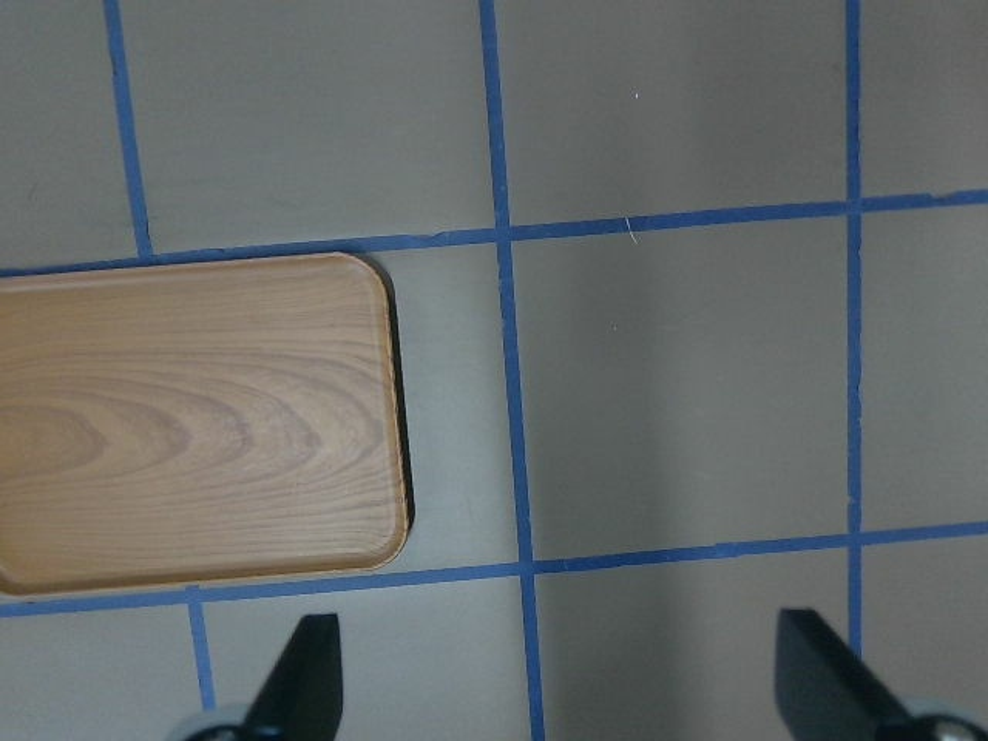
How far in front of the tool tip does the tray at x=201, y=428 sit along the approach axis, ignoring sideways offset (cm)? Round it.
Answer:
34 cm
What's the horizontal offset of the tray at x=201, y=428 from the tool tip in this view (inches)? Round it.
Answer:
Left 9 in
